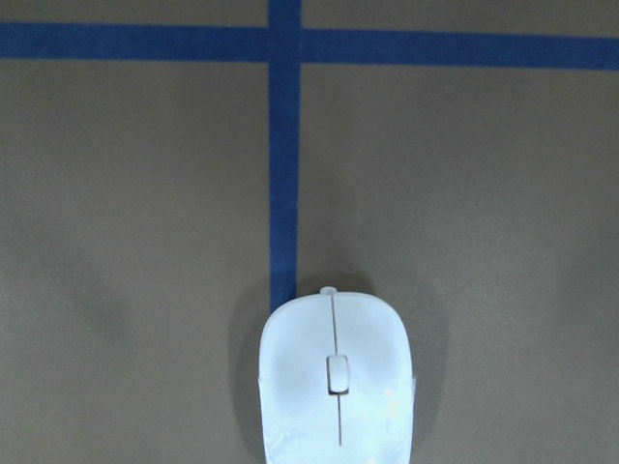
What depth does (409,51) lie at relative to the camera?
0.458ft

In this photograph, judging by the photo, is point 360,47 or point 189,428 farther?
point 189,428

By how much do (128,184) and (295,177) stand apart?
5.5cm

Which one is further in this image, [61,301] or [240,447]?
[240,447]

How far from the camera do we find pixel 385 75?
0.14m

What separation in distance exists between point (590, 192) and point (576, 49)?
2.02 inches

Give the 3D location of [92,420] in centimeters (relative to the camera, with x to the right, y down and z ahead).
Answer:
(-9.0, 7.7, 18.5)

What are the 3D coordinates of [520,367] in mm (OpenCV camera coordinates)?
(91, 58, 193)

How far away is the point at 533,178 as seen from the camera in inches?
6.27

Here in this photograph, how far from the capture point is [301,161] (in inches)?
5.92

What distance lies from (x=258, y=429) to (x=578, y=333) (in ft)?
0.47

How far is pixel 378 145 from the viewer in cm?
15.0

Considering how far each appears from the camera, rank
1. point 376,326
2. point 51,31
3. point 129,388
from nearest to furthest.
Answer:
point 51,31 < point 376,326 < point 129,388

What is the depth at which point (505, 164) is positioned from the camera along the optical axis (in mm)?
157

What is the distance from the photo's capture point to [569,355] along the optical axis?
0.631 feet

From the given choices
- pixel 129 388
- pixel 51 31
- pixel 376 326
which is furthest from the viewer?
pixel 129 388

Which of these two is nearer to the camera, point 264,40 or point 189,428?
point 264,40

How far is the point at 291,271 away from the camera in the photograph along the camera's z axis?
0.17 metres

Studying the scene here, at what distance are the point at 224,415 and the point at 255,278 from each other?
6.6 cm

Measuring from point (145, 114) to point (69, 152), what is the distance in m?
0.03

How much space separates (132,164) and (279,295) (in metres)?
0.07

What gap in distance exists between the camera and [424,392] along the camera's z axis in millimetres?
194

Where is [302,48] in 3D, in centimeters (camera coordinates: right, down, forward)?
(-0.2, -5.6, 13.7)
